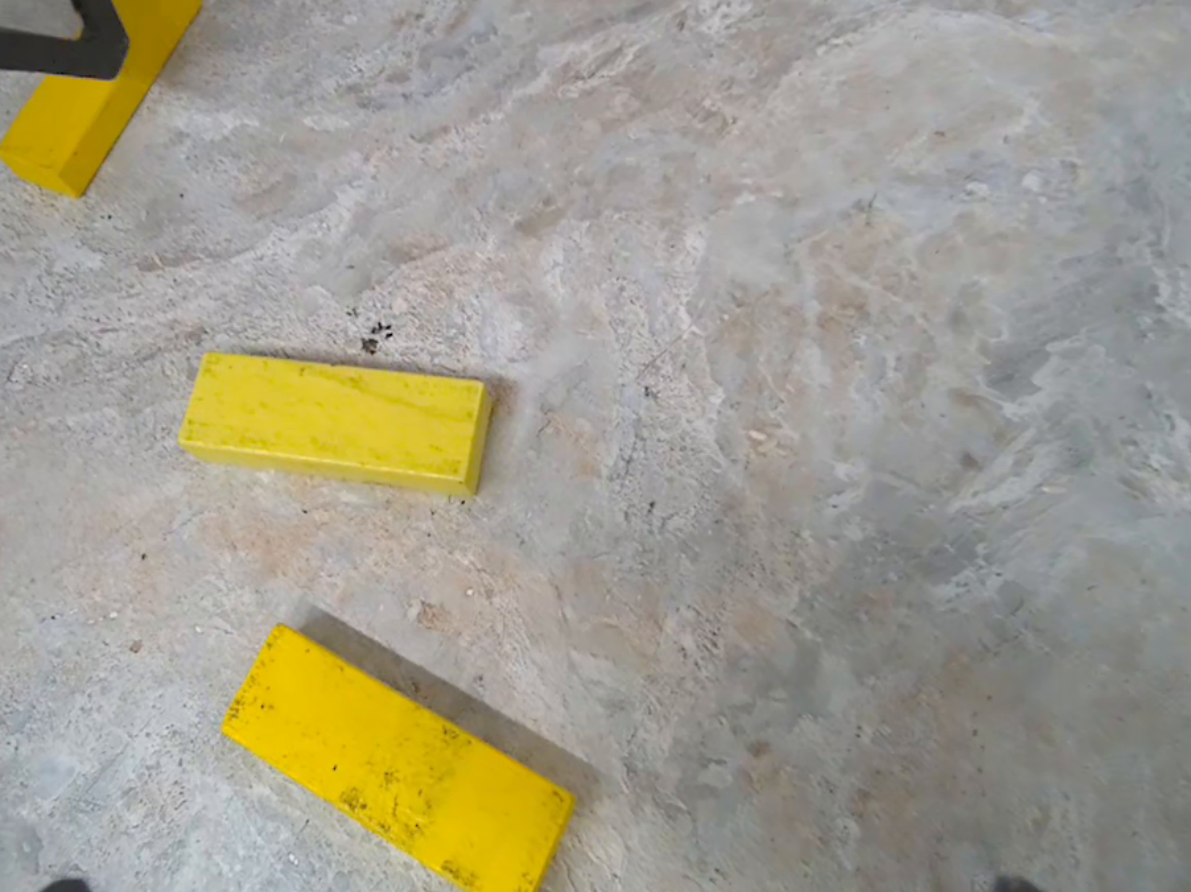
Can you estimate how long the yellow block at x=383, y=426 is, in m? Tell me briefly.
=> 0.093m end to end.
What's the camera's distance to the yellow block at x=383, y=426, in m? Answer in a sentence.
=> The yellow block at x=383, y=426 sits about 0.261m away.
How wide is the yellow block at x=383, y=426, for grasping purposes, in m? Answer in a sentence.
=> It measures about 0.031m.
